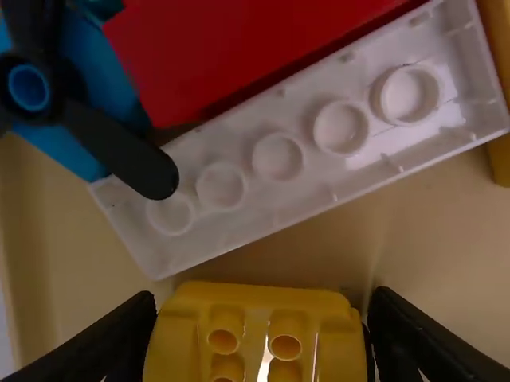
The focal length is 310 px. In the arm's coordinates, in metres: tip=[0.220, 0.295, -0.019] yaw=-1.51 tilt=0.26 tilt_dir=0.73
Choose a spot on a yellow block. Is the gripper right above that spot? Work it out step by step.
Yellow block: at (254, 343)
Going straight down, the gripper lands at: (263, 306)
Gap right in the image ≈ 0.000 m
Gap up in the image ≈ -0.002 m
Image right, in the arm's axes = (cos(yaw), sin(yaw)) = (cos(-1.51), sin(-1.51)) = (0.061, -0.998)
Image up, in the arm's axes = (-sin(yaw), cos(yaw)) = (0.998, 0.061)
Move = gap right * image right + gap up * image up = 0.000 * (0.061, -0.998) + (-0.002) * (0.998, 0.061) = (-0.002, 0.000) m
New position = tip + move = (0.220, 0.295) + (-0.002, 0.000) = (0.218, 0.295) m
Distance to move = sqrt((-0.002)^2 + 0.000^2) = 0.002 m
Lined up (within 0.02 m)? 0.002 < 0.02, so yes
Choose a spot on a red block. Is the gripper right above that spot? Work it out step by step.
Red block: at (239, 47)
Going straight down, the gripper lands at: (263, 306)
Gap right in the image ≈ 0.000 m
Gap up in the image ≈ 0.067 m
Image right, in the arm's axes = (cos(yaw), sin(yaw)) = (cos(-1.51), sin(-1.51)) = (0.061, -0.998)
Image up, in the arm's axes = (-sin(yaw), cos(yaw)) = (0.998, 0.061)
Move = gap right * image right + gap up * image up = 0.000 * (0.061, -0.998) + 0.067 * (0.998, 0.061) = (0.067, 0.004) m
New position = tip + move = (0.220, 0.295) + (0.067, 0.004) = (0.287, 0.299) m
Distance to move = sqrt(0.067^2 + 0.004^2) = 0.067 m
Lined up (within 0.02 m)? 0.067 >= 0.02, so no
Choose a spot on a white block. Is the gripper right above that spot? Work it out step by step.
White block: at (295, 152)
Going straight down, the gripper lands at: (263, 306)
Gap right in the image ≈ 0.009 m
Gap up in the image ≈ 0.048 m
Image right, in the arm's axes = (cos(yaw), sin(yaw)) = (cos(-1.51), sin(-1.51)) = (0.061, -0.998)
Image up, in the arm's axes = (-sin(yaw), cos(yaw)) = (0.998, 0.061)
Move = gap right * image right + gap up * image up = 0.009 * (0.061, -0.998) + 0.048 * (0.998, 0.061) = (0.048, -0.006) m
New position = tip + move = (0.220, 0.295) + (0.048, -0.006) = (0.268, 0.289) m
Distance to move = sqrt(0.048^2 + (-0.006)^2) = 0.048 m
Lined up (within 0.02 m)? 0.048 >= 0.02, so no
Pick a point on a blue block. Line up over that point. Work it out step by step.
Blue block: at (96, 64)
Going straight down, the gripper lands at: (263, 306)
Gap right in the image ≈ -0.034 m
Gap up in the image ≈ 0.067 m
Image right, in the arm's axes = (cos(yaw), sin(yaw)) = (cos(-1.51), sin(-1.51)) = (0.061, -0.998)
Image up, in the arm's axes = (-sin(yaw), cos(yaw)) = (0.998, 0.061)
Move = gap right * image right + gap up * image up = -0.034 * (0.061, -0.998) + 0.067 * (0.998, 0.061) = (0.065, 0.038) m
New position = tip + move = (0.220, 0.295) + (0.065, 0.038) = (0.285, 0.333) m
Distance to move = sqrt(0.065^2 + 0.038^2) = 0.075 m
Lined up before moving (within 0.02 m)? 0.075 >= 0.02, so no
